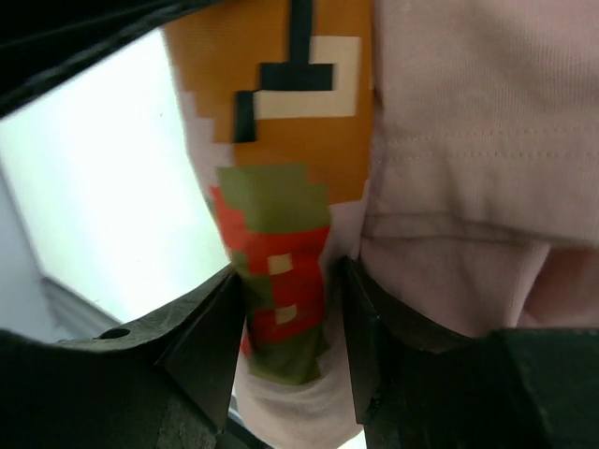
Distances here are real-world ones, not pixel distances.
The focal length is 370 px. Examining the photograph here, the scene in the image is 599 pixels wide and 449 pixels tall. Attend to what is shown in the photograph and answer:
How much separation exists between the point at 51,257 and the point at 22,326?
130mm

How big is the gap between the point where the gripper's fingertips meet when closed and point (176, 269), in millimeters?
141

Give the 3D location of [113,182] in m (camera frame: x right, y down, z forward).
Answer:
(-0.143, -0.029, 0.271)

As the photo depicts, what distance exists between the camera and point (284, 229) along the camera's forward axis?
0.387ft

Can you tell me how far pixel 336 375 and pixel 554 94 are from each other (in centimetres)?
12.2

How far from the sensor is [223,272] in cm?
12.6

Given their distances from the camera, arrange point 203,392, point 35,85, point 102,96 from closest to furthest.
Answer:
point 35,85
point 203,392
point 102,96

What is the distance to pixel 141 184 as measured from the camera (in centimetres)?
24.7

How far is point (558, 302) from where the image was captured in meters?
0.11

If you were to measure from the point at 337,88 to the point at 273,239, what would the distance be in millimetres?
50

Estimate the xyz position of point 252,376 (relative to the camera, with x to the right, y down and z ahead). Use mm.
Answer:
(-22, 63, 149)

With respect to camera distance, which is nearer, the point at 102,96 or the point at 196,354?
the point at 196,354

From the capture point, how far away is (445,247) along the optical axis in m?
0.12

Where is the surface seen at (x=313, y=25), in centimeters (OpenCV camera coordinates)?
(0.2, -5.2, 9.7)

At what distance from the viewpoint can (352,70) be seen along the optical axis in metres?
0.10

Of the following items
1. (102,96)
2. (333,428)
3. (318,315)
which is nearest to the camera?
(318,315)

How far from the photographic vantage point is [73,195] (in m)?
0.33

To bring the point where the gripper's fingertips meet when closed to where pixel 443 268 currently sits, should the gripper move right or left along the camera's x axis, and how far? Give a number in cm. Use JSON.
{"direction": "right", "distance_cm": 5.2}

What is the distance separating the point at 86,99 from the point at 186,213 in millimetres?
116

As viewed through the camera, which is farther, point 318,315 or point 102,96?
point 102,96

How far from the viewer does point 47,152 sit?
329 millimetres

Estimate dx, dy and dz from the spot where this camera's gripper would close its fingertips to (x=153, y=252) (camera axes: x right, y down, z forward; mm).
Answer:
(-109, 3, 122)

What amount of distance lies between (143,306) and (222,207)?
9.44 inches

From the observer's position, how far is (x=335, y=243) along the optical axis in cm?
12.8

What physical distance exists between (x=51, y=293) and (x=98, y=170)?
0.941 ft

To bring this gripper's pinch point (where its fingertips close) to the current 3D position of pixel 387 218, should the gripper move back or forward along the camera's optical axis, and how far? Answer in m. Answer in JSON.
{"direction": "back", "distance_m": 0.021}

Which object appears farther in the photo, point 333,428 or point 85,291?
point 85,291
